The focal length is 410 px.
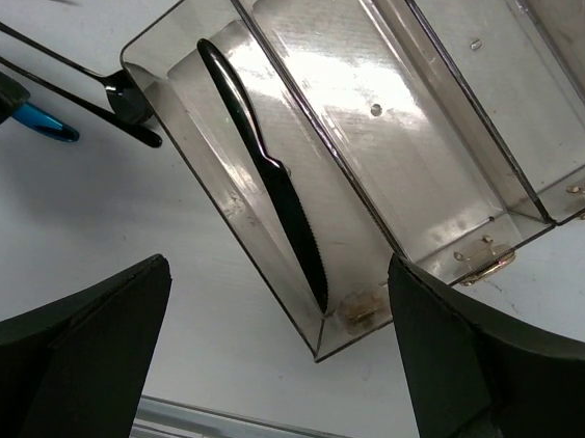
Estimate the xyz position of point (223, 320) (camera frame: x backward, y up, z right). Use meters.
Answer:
(-0.325, -0.081, -0.055)

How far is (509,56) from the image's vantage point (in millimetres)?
270

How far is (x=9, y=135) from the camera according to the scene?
1.079 ft

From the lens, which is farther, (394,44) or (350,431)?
(350,431)

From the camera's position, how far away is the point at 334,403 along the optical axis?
1.054 feet

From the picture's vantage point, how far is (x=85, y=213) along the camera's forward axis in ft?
1.079

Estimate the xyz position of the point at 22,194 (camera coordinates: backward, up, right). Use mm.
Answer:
(-335, 20, -223)

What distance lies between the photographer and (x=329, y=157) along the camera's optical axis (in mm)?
296

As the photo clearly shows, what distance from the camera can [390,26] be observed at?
27.8 centimetres

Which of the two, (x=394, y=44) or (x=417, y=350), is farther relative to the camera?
(x=394, y=44)

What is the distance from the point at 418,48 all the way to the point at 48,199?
309 millimetres

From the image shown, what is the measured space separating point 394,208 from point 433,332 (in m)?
0.198

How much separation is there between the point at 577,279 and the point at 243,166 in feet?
0.829

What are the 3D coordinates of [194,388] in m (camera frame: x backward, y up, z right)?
(-0.337, -0.142, -0.081)

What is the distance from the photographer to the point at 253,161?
11.96 inches

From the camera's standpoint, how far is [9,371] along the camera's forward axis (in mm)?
67

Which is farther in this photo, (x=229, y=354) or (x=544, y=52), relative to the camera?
(x=229, y=354)

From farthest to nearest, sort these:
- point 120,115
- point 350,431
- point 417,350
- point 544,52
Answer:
point 350,431 > point 120,115 > point 544,52 > point 417,350

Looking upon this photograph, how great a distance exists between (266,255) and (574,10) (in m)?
0.249

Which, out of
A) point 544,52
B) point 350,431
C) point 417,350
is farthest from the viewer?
point 350,431

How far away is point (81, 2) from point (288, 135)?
0.614 feet

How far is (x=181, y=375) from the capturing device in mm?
337

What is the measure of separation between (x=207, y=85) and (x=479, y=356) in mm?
274
